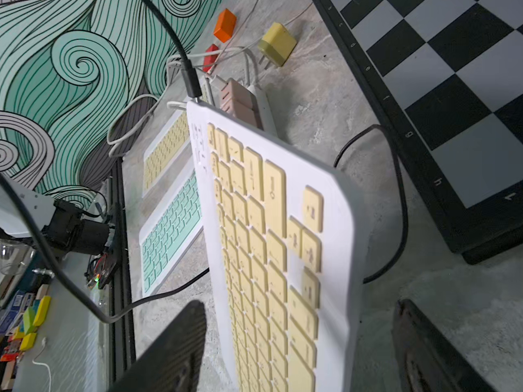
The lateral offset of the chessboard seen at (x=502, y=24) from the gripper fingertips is 13.7 centimetres to the right.
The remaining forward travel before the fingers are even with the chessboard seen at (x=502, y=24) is 13.8 centimetres.
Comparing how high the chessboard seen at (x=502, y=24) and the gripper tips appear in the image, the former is higher.
